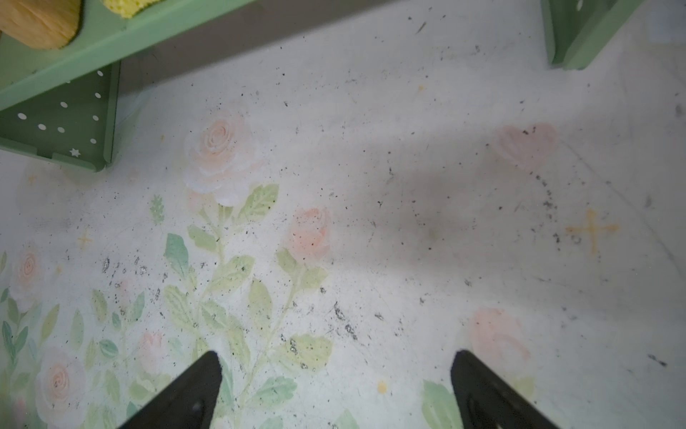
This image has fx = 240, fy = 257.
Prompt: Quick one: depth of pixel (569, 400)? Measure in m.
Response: Depth: 0.149 metres.

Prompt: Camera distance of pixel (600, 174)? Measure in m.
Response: It's roughly 0.155 metres from the lens.

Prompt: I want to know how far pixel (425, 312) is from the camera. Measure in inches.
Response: Roughly 7.1 inches.

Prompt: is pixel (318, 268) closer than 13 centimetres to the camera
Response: no

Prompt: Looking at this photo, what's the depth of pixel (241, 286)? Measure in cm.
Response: Depth: 23.6 centimetres.

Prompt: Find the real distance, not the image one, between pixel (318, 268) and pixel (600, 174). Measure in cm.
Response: Around 20.6 centimetres, point to point.

